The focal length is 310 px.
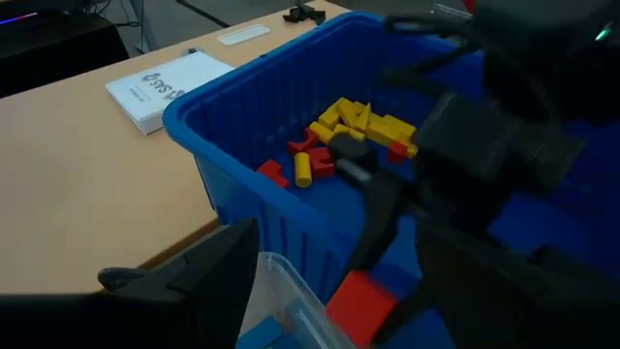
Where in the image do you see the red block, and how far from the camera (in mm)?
(360,302), 190 mm

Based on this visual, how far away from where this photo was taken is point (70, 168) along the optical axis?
25.26 inches

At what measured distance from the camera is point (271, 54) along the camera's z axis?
18.61 inches

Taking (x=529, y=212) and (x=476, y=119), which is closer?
(x=476, y=119)

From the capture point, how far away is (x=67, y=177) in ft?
2.04

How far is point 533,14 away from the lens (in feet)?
0.50

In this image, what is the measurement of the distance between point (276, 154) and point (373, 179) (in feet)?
1.27

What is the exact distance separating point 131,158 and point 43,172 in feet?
0.56

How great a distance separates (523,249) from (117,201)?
70.4cm

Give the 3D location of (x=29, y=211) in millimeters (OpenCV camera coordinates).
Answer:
(-515, 63, 564)

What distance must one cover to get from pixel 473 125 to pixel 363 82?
0.53 metres

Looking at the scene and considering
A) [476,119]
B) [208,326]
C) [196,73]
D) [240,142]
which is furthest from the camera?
[196,73]

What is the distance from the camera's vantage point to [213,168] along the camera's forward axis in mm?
329

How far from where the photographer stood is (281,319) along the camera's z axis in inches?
15.82

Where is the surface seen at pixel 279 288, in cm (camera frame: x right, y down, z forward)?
(-3.8, 12.9, 36.3)

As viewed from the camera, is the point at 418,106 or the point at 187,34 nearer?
the point at 418,106

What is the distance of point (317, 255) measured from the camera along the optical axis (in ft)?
1.09

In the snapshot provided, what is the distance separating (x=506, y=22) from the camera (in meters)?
0.16
